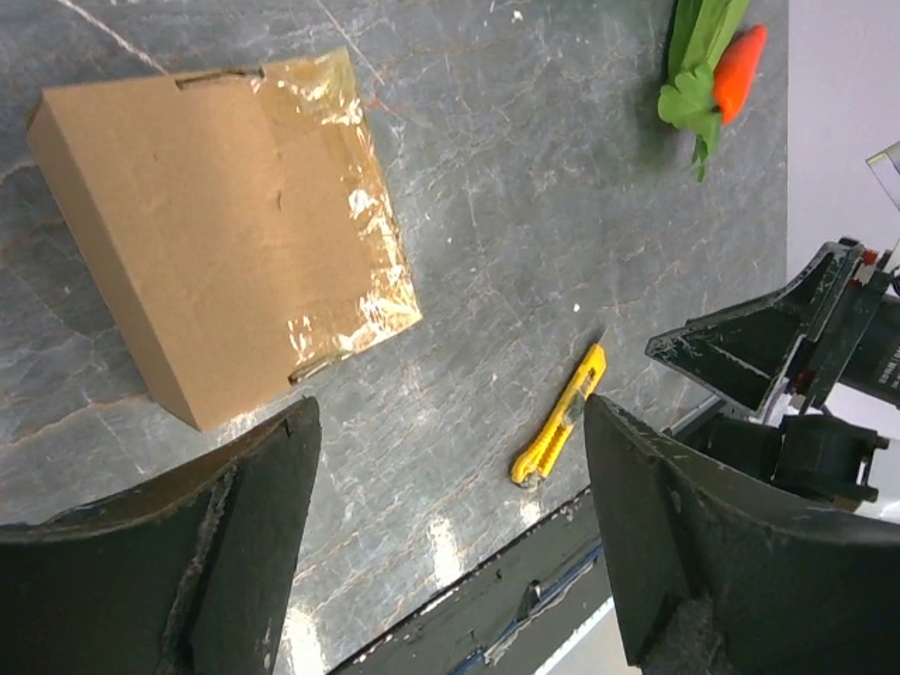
Query: quick one: does the box at (222, 200) move right or left to get to the yellow utility knife at (532, 467)?
Result: right
Query: Along the gripper's pointing axis, does a displacement of 2 inches bring the fingertips beyond the plane level with the box at (222, 200)? Yes or no?
Result: no
Query: If the yellow utility knife at (532, 467) were slid to the box at (222, 200), which way would it move in the image, down or up?
Result: up
Query: Is the box at (222, 200) at a smaller or larger distance from the camera than the yellow utility knife at (532, 467)? Say closer or farther.
Result: closer
